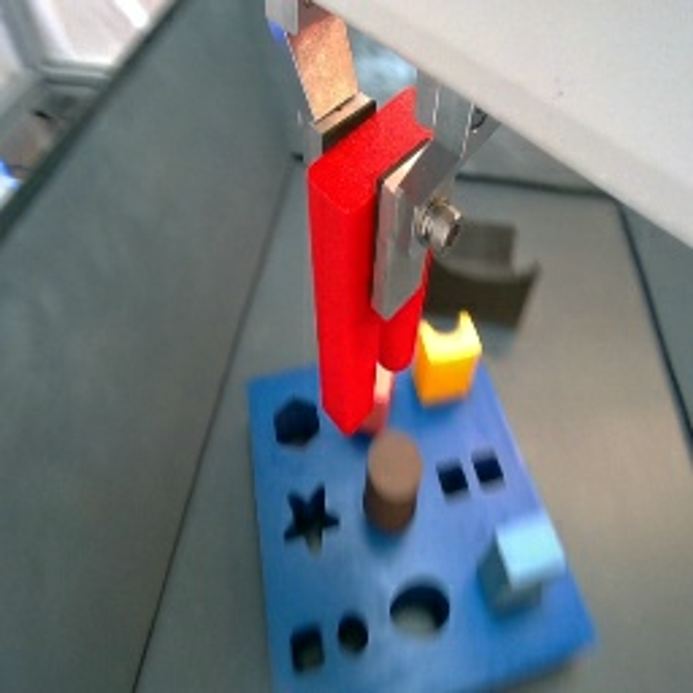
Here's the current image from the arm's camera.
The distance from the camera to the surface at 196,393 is 17 inches.
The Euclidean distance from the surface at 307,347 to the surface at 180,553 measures 8 inches.
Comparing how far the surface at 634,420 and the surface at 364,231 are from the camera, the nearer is the surface at 364,231.
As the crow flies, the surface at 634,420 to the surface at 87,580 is 21 inches.
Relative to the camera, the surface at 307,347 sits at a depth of 19 inches.
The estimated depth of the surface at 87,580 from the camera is 12 inches.
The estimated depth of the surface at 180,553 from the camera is 15 inches.
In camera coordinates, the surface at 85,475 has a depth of 13 inches.
